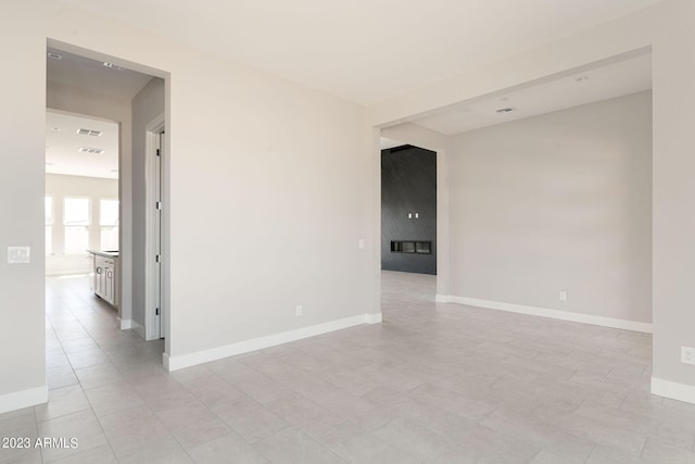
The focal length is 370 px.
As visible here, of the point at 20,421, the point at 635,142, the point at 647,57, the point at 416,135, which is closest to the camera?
the point at 20,421

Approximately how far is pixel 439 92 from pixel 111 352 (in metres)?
4.46

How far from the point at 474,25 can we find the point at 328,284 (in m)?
3.11

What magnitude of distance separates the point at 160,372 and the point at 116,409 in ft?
2.27

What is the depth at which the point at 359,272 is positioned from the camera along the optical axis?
4992 mm

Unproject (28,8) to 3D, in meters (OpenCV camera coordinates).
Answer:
(-2.25, -1.58, 2.60)

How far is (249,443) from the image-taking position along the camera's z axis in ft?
7.04

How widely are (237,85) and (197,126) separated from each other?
64cm

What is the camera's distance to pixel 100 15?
2879 millimetres

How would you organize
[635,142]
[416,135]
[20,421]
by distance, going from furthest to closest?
[416,135] → [635,142] → [20,421]

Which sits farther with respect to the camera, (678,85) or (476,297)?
(476,297)

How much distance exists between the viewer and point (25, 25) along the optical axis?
2586 millimetres

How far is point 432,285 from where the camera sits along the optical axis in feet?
27.5

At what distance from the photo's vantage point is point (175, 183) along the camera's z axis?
332cm

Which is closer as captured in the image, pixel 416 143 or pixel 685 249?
pixel 685 249

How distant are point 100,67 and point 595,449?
523 cm

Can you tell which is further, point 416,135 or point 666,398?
point 416,135

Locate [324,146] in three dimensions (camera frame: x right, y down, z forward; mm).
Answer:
(-289, -1063, 4559)

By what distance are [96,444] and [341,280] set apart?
303 cm

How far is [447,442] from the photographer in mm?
2152

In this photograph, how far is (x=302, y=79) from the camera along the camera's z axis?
4184 millimetres

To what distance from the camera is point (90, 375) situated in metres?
3.16

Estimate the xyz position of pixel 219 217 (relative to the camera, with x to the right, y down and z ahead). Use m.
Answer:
(-1.25, -0.14, 3.61)
